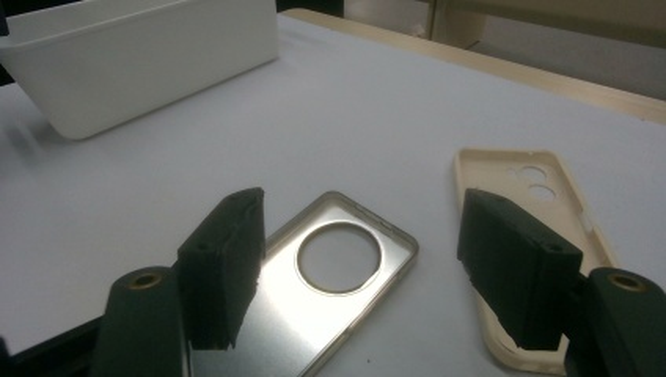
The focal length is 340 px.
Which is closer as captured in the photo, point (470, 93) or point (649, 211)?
point (649, 211)

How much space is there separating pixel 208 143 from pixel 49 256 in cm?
14.6

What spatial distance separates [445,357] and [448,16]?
1.950 meters

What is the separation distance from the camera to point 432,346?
0.576ft

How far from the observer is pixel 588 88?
0.395 meters

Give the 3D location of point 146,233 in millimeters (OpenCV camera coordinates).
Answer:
(-133, 32, 243)

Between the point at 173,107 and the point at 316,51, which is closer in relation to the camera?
the point at 173,107

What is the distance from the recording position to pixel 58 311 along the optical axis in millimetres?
201

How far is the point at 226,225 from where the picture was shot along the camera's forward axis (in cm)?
7.7

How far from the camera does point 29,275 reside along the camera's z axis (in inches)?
8.69

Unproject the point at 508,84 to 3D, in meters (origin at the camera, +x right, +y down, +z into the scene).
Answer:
(0.192, -0.114, 0.372)

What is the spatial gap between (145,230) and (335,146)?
6.46 inches

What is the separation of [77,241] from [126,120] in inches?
5.97

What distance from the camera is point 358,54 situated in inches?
17.59

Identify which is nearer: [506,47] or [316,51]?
[316,51]

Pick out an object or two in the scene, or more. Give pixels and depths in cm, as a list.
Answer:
- bin (157, 54): 33.5 cm
- tan case (541, 178): 25.7 cm
- silver case (314, 307): 19.5 cm

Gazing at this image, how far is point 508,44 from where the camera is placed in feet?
6.880

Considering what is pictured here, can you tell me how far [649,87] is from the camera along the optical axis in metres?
1.632
